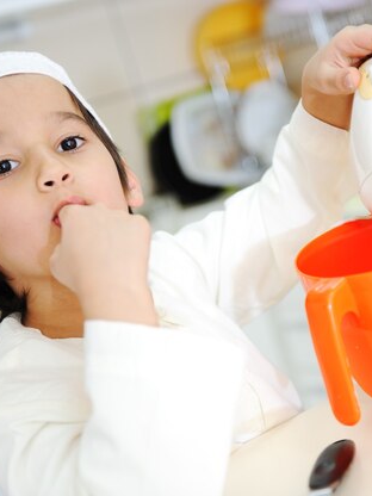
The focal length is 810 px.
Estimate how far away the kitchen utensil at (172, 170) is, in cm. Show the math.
Edges: (158, 128), (215, 198)
Physical size ≈ 24.4 cm
Size in the image = sqrt((215 - 158)^2 + (198 - 128)^2) = 90 px
Distance from the camera = focal length * physical size / size in the image = 810 * 24.4 / 90 = 219.6 cm
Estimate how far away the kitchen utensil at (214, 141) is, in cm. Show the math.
Edges: (181, 99), (238, 188)
Physical size ≈ 28.7 cm
Size in the image = sqrt((238 - 181)^2 + (188 - 99)^2) = 106 px
Distance from the camera = focal length * physical size / size in the image = 810 * 28.7 / 106 = 219.3 cm
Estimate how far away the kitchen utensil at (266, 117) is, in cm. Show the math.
Edges: (282, 82), (249, 153)
Physical size ≈ 21.5 cm
Size in the image = sqrt((282 - 249)^2 + (153 - 82)^2) = 78 px
Distance from the camera = focal length * physical size / size in the image = 810 * 21.5 / 78 = 223.3 cm
